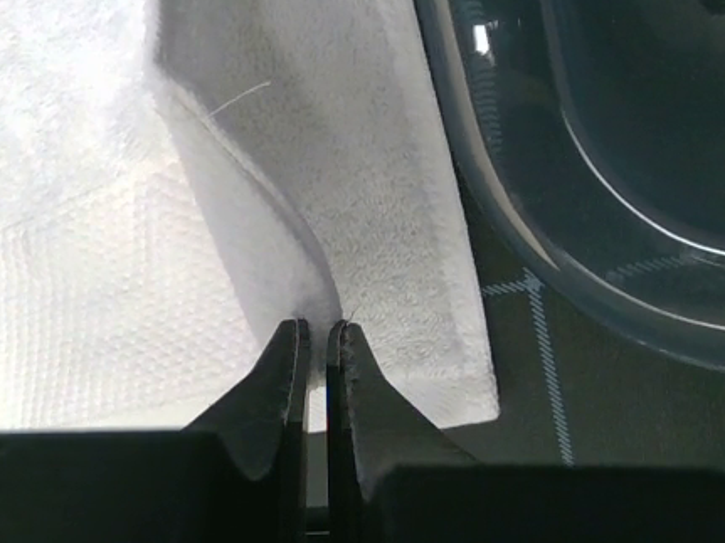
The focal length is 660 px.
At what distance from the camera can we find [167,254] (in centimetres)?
20.2

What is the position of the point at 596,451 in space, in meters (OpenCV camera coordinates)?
(0.068, 0.052, 0.194)

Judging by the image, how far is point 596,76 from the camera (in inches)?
6.02

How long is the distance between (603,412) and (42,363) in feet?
0.622

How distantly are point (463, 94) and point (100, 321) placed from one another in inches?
5.54

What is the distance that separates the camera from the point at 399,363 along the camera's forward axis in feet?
0.633

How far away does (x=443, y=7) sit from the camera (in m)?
0.156

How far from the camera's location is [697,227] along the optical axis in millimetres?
160

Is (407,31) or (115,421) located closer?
(407,31)

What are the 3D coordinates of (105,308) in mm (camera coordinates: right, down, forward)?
(-86, 12, 217)

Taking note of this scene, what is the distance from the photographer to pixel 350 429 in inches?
3.38

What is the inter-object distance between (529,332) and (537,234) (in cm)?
2.9

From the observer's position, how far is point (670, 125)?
15.3 cm

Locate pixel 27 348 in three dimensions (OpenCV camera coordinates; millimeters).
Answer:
(-121, 28, 233)

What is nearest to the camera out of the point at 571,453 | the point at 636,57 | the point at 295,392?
the point at 295,392

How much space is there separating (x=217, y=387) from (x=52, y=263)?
2.73 inches

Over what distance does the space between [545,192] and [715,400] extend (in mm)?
74

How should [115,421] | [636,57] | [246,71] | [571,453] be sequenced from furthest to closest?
1. [115,421]
2. [571,453]
3. [246,71]
4. [636,57]

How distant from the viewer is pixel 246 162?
0.175m

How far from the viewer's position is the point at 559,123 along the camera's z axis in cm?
16.0

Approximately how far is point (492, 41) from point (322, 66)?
0.043 metres

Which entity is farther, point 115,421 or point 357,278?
point 115,421

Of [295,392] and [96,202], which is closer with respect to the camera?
[295,392]
